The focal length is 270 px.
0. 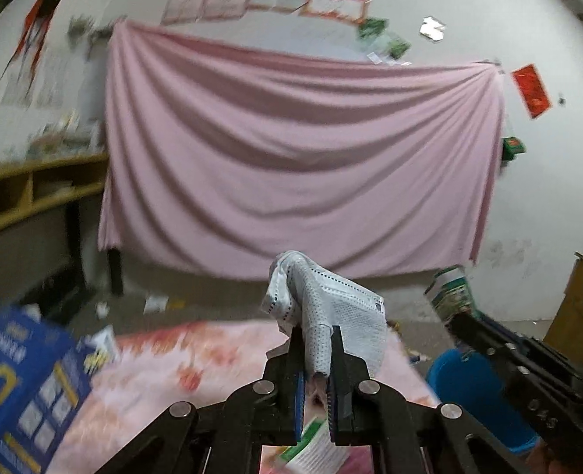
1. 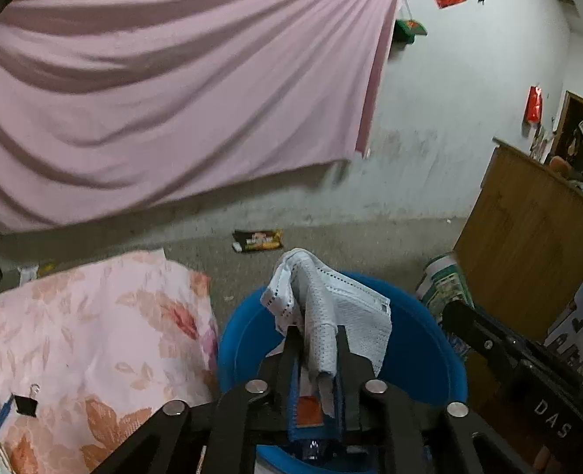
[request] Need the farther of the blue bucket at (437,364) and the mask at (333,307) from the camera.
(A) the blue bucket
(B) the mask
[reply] A
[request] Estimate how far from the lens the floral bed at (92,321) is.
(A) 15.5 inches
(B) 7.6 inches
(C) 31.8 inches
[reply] B
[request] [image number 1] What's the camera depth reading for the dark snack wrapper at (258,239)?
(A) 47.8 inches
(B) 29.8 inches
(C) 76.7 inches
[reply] A
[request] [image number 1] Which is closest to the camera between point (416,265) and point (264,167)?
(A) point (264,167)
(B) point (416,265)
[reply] A
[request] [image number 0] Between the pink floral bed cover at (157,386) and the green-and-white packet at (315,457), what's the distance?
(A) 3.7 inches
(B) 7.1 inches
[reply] B
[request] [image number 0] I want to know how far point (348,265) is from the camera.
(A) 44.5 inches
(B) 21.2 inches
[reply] A
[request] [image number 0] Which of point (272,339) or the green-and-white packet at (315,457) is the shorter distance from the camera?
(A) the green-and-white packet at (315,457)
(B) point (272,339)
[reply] A
